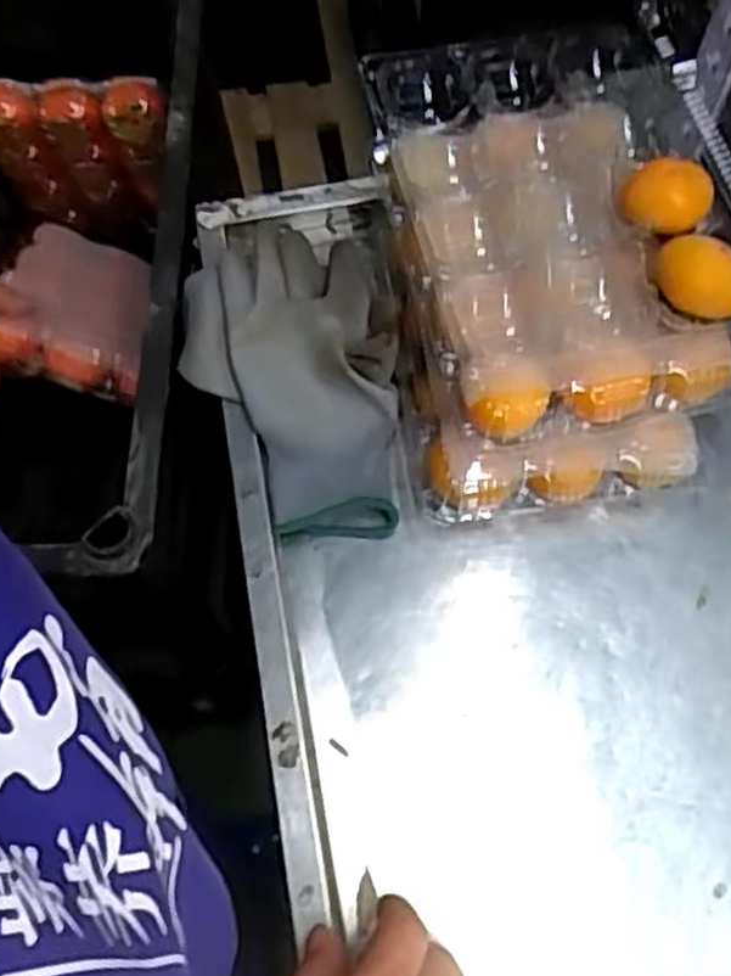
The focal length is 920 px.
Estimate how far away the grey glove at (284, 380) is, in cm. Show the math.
Edges: (284, 224), (284, 536)
Physical size ≈ 19.3 cm
Size in the image = 536 − 224 = 312 px
Distance from the camera = focal length × physical size ÷ size in the image = 920 × 19.3 ÷ 312 = 56.9 cm
